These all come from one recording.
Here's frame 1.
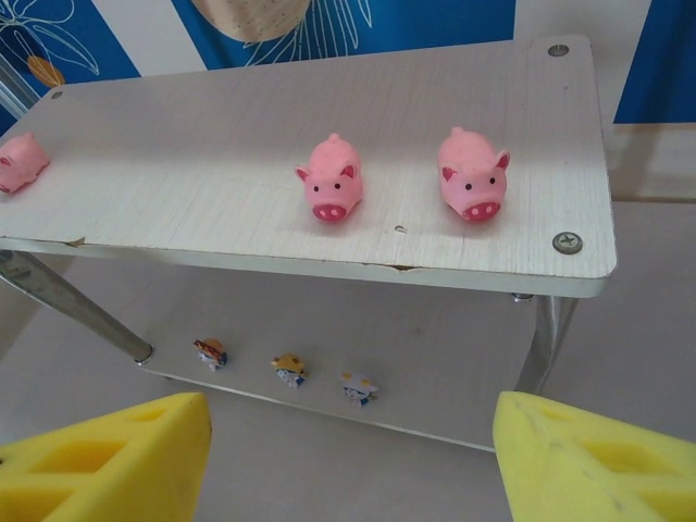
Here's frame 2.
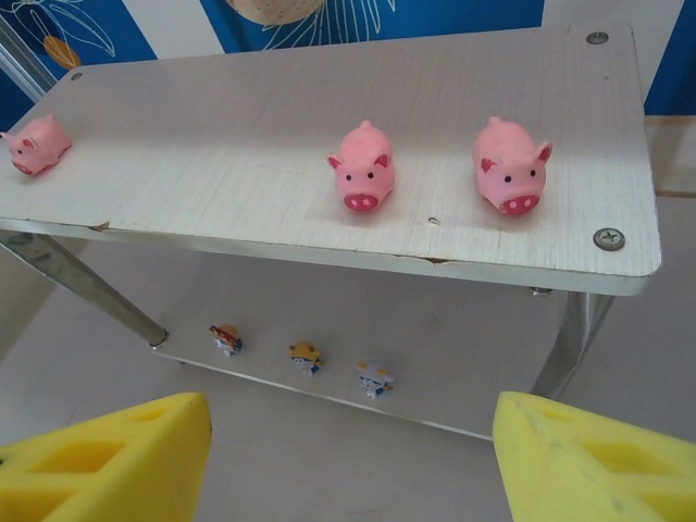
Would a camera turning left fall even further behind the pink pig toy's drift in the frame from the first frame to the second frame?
Yes

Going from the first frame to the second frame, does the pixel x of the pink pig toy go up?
Yes

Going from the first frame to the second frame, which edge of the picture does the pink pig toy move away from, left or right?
Left

